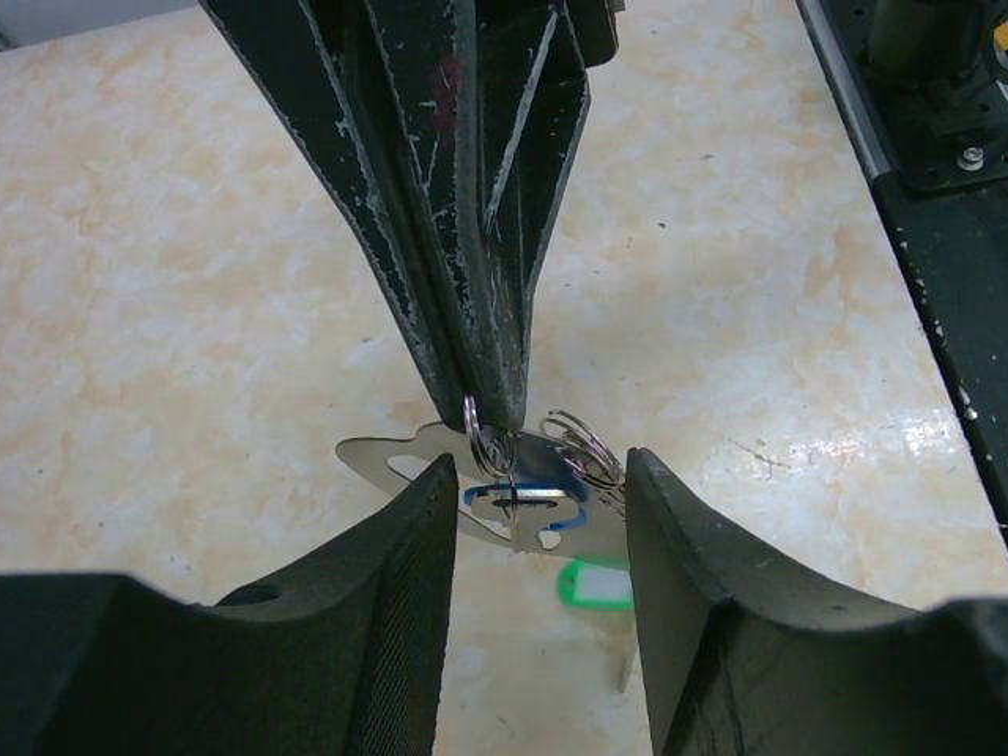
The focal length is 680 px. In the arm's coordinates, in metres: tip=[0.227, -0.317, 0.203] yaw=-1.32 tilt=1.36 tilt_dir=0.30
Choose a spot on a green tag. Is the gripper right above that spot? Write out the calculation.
Green tag: at (581, 591)
Where the gripper would land: (544, 466)
Offset right in the picture ≈ -0.023 m, ignoring height (the point only appears right of the landing spot because of the viewpoint)
Offset up in the picture ≈ 0.008 m, ignoring height (the point only appears below the landing spot because of the viewpoint)
Picture right, in the arm's axes = (cos(yaw), sin(yaw)) = (cos(-1.32), sin(-1.32)) = (0.248, -0.969)
Picture up, in the arm's axes = (-sin(yaw), cos(yaw)) = (0.969, 0.248)
Move = offset right · picture right + offset up · picture up = -0.023 · (0.248, -0.969) + 0.008 · (0.969, 0.248) = (0.002, 0.024) m
Goal = tip + move = (0.227, -0.317) + (0.002, 0.024) = (0.229, -0.293) m
Distance to move = √(0.002² + 0.024²) = 0.024 m
Lined up (within 0.02 m)? 0.024 ≥ 0.02, so no
